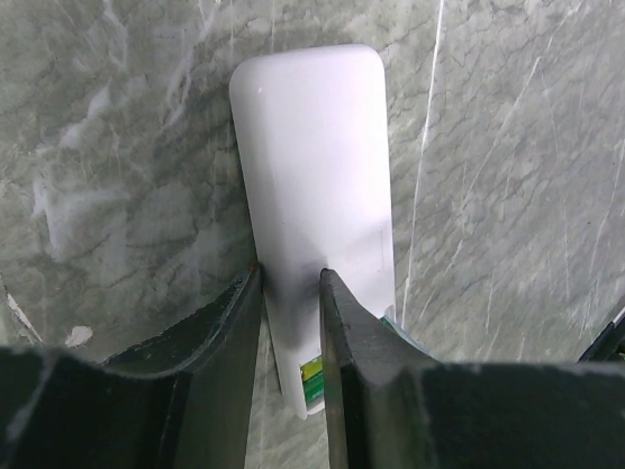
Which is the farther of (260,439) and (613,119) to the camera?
(613,119)

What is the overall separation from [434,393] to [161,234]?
0.373ft

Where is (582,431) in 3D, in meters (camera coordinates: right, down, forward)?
(0.019, 0.014, 0.032)

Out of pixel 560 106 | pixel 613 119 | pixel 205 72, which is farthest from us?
pixel 613 119

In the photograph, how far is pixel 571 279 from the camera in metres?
0.33

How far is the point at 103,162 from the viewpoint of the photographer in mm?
118

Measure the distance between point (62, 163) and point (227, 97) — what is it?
50mm

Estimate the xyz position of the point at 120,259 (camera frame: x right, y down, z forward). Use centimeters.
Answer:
(-5.6, 0.7, 12.7)

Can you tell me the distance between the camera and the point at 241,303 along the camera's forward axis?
10.9cm

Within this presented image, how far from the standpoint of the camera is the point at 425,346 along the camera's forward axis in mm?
231

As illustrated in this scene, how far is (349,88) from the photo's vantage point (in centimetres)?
13.6

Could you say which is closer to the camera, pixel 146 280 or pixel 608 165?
pixel 146 280

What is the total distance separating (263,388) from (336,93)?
0.11m

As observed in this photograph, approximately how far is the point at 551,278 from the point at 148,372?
12.05 inches

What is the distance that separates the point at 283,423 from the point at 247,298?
0.09 metres

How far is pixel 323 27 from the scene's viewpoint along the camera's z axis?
0.15 meters

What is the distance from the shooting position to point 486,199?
0.762 ft

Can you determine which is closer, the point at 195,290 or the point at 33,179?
the point at 33,179

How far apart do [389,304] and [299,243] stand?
0.06m

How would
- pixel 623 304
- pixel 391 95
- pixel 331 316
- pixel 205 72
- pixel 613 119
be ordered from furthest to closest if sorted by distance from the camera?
pixel 623 304, pixel 613 119, pixel 391 95, pixel 205 72, pixel 331 316

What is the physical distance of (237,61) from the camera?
133 millimetres

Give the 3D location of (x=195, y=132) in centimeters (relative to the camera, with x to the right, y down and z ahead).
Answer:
(-3.5, -3.1, 13.1)

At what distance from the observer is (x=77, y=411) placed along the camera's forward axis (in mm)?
39
